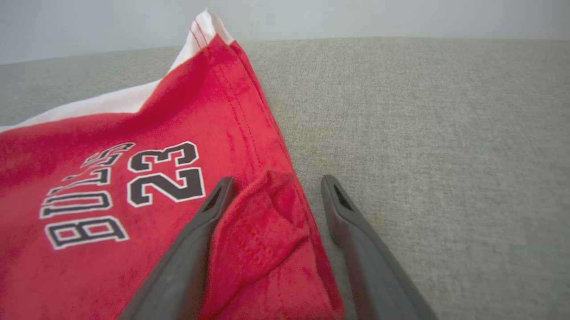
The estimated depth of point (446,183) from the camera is 3.3 in.
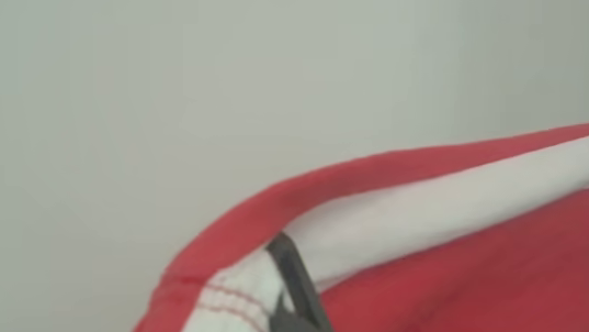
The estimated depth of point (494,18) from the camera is 26.5 in.
